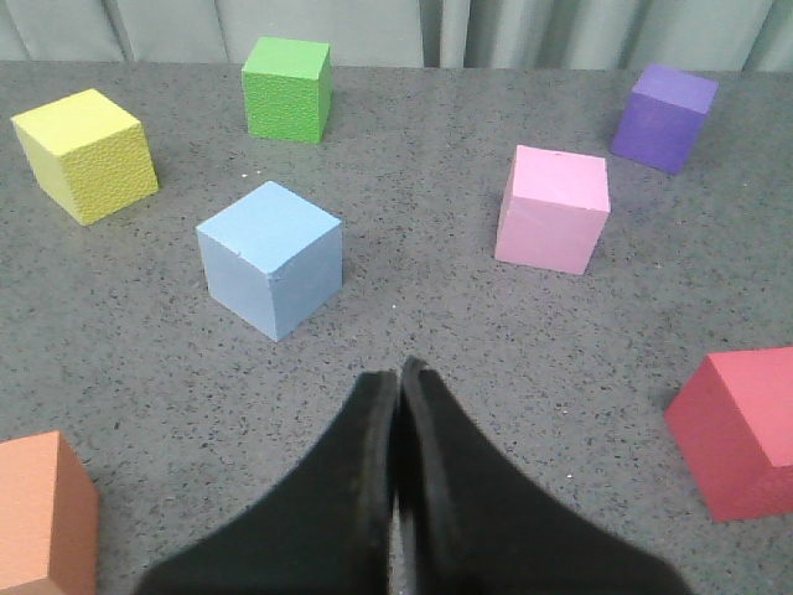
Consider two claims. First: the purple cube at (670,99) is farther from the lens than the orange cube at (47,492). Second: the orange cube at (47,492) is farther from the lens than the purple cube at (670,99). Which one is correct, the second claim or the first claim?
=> The first claim
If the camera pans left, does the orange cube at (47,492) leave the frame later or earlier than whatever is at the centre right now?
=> Later
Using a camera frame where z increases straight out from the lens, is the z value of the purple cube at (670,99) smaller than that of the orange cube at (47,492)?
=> No
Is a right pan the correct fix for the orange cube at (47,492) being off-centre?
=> No
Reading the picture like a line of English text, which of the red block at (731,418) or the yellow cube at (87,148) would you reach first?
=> The yellow cube
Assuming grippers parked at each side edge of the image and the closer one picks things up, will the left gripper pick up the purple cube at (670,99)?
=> No
